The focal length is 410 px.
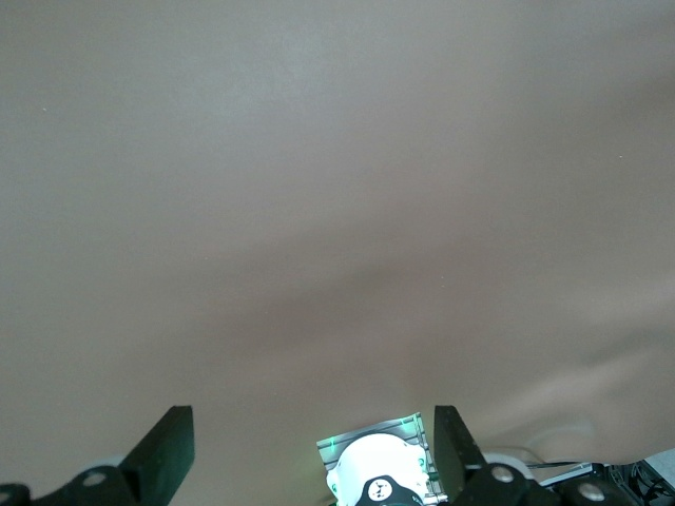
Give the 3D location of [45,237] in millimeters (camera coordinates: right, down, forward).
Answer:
(-423, -29, 581)

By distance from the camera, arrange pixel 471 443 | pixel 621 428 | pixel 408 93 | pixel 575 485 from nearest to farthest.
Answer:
1. pixel 575 485
2. pixel 471 443
3. pixel 408 93
4. pixel 621 428

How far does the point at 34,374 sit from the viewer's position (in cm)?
64.0

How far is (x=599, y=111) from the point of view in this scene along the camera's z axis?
24.65 inches

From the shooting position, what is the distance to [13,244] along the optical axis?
0.58m

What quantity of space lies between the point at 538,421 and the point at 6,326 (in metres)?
0.93

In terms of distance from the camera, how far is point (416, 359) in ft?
2.35

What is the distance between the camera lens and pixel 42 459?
2.252ft

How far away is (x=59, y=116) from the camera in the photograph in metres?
0.54

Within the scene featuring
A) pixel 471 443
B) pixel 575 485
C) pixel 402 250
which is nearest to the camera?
pixel 575 485

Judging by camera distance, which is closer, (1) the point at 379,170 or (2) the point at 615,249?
(1) the point at 379,170

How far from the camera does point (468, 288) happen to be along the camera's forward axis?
2.261 feet

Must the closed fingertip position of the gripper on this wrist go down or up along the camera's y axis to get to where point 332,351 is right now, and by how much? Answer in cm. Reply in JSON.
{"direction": "down", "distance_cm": 9.7}

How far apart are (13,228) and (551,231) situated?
0.82m

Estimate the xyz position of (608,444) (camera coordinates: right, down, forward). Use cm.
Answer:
(54.9, 38.4, 83.3)

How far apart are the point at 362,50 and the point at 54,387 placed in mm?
702

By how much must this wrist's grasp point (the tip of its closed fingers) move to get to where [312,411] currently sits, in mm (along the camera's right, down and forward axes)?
(-39, 211, 560)

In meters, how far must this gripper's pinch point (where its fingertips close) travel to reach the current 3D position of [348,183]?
0.48

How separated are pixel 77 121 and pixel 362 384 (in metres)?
0.59

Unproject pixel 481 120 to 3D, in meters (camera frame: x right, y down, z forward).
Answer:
(0.210, -0.205, 0.609)

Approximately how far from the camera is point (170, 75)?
54.0cm

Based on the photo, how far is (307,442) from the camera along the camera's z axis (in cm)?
74.2

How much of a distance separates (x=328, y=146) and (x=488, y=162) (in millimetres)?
250

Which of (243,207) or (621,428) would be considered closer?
(243,207)

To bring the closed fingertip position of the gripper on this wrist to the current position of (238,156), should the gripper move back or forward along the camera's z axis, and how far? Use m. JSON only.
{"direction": "forward", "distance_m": 0.417}

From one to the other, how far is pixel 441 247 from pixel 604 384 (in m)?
0.46

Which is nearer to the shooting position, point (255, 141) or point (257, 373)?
point (255, 141)
